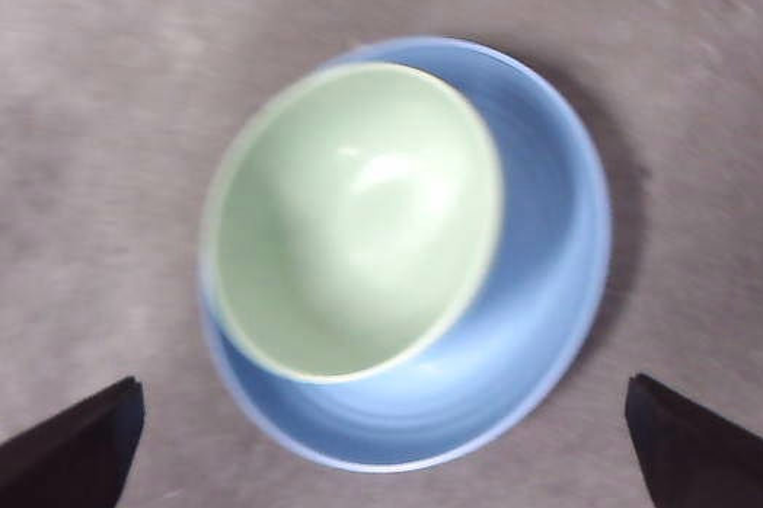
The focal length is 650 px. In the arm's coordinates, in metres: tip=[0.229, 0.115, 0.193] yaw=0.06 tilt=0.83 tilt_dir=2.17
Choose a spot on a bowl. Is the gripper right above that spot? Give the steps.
Bowl: at (351, 220)
Spot straight below the gripper: (590, 430)
Offset right in the image ≈ -0.105 m
Offset up in the image ≈ 0.101 m
Image right, in the arm's axes = (cos(yaw), sin(yaw)) = (cos(0.06), sin(0.06)) = (0.998, 0.060)
Image up, in the arm's axes = (-sin(yaw), cos(yaw)) = (-0.060, 0.998)
Move = offset right · image right + offset up · image up = -0.105 · (0.998, 0.060) + 0.101 · (-0.060, 0.998) = (-0.111, 0.094) m
Goal = tip + move = (0.229, 0.115) + (-0.111, 0.094) = (0.118, 0.209) m
Distance to move = √((-0.111)² + 0.094²) = 0.145 m
Lined up (within 0.02 m)? 0.145 ≥ 0.02, so no
